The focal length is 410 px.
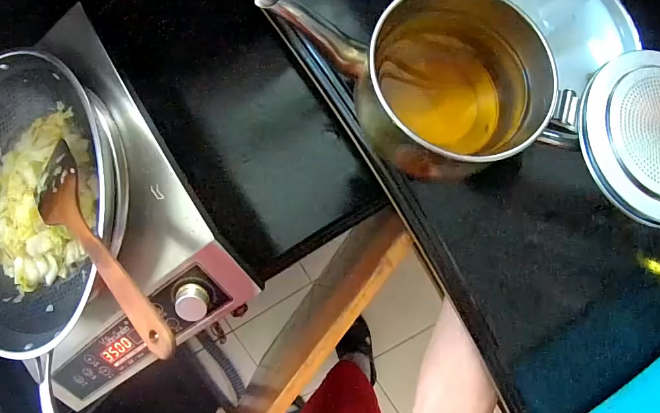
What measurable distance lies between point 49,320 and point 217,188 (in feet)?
0.947

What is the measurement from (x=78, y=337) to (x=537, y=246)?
0.513 m

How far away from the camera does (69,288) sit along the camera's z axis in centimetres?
39.3

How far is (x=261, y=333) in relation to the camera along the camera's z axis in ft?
4.002

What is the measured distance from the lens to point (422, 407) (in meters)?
0.373

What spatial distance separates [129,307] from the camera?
280 mm

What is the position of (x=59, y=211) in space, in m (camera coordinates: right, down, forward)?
(-0.257, -0.008, 0.325)

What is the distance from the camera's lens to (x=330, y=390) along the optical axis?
835mm

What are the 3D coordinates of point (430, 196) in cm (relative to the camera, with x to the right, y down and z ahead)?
(8.4, -1.0, 33.4)

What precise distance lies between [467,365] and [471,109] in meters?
0.243

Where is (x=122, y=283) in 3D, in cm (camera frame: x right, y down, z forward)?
(-16.4, 5.4, 28.5)

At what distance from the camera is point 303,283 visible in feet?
3.939

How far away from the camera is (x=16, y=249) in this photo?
37.5 centimetres

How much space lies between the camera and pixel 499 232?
0.327 m

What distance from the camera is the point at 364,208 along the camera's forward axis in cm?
48.5

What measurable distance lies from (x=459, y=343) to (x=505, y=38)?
0.938 feet
